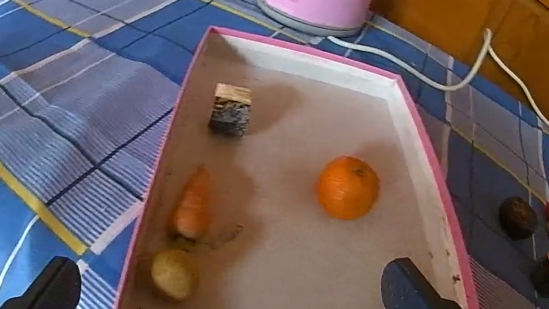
Suppose someone exchanges the positions of the orange at pixel (349, 184) and the dark foil-topped cube at pixel (231, 102); where would the dark foil-topped cube at pixel (231, 102) sit relative to the orange at pixel (349, 184) in the photo, left or right?
right

Working rightmost-first in the camera view, which should be grasped before the other, the orange at pixel (349, 184) or the dark foil-topped cube at pixel (231, 102)?
the orange

To drag a selection box from the center of the dark foil-topped cube at pixel (231, 102) to the center of the orange at pixel (349, 184) in top-origin pixel coordinates, would the y displacement be positive or negative?
positive

